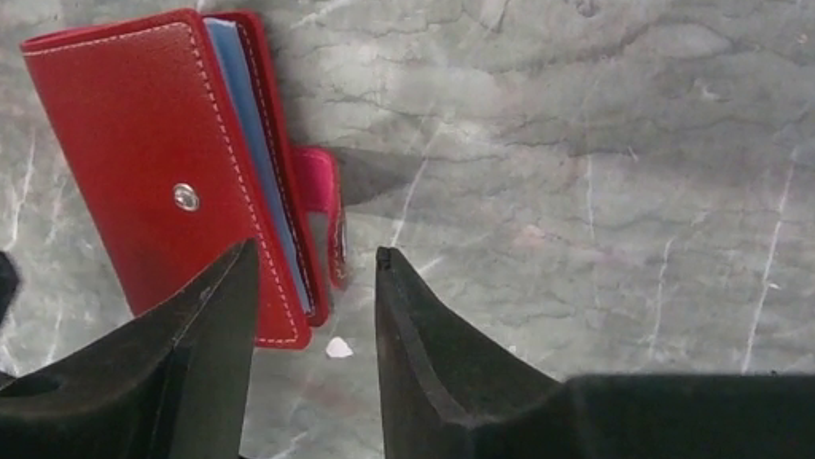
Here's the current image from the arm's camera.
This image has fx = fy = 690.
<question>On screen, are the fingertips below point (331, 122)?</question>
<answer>Yes.</answer>
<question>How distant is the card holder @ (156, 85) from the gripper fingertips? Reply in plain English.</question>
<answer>About 2.7 in from the card holder.</answer>
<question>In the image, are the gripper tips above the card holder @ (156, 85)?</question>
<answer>No.</answer>
